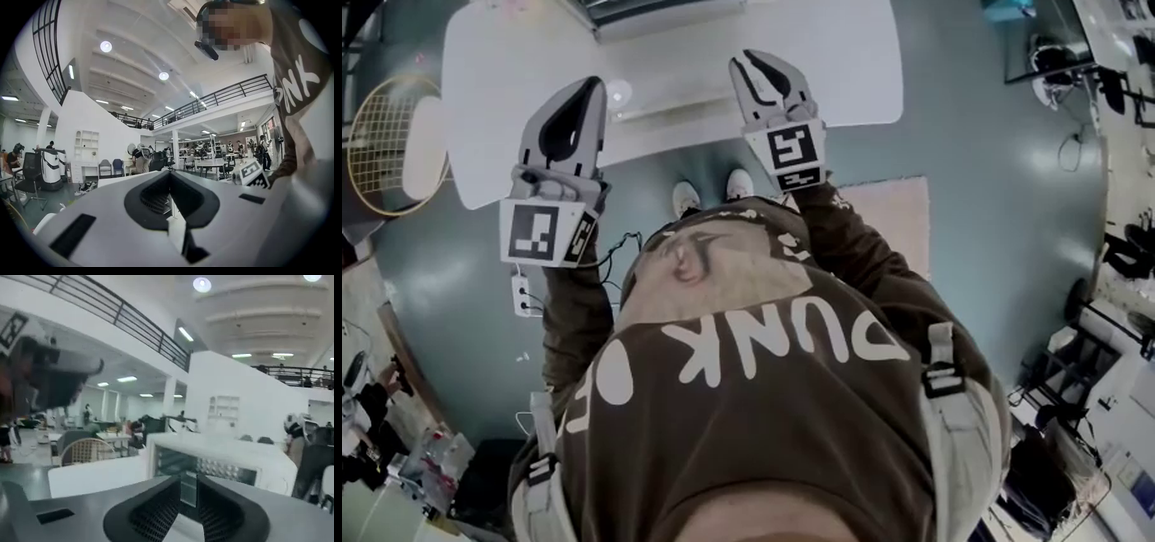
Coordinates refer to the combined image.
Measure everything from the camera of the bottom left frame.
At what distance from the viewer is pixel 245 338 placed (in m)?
5.549

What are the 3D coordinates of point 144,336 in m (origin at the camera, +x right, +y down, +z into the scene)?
(-0.666, -1.989, 3.216)

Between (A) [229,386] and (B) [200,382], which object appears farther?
(B) [200,382]

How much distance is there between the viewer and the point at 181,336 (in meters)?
5.848

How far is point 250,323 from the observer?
4550mm

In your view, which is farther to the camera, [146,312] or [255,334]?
[255,334]

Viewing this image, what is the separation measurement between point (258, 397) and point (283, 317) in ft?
14.566

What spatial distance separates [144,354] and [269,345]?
7.041 metres

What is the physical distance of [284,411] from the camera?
8.255 ft

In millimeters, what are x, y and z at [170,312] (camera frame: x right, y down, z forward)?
(23, -3411, 3841)

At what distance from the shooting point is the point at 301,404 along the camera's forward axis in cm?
225.2

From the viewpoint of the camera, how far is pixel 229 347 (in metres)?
6.861

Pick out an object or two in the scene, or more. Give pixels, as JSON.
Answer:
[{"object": "toaster oven", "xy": [220, 463]}]

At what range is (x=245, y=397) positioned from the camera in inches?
124.35

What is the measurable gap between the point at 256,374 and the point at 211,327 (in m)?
4.205

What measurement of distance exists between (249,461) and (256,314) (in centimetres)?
664.7

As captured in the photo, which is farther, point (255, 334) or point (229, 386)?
point (255, 334)

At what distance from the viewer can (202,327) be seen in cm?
530.1
